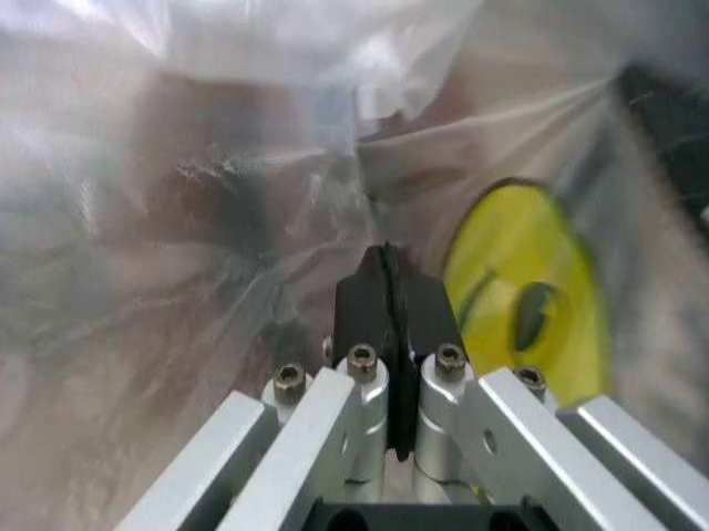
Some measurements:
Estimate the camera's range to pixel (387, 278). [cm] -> 12.2 cm.
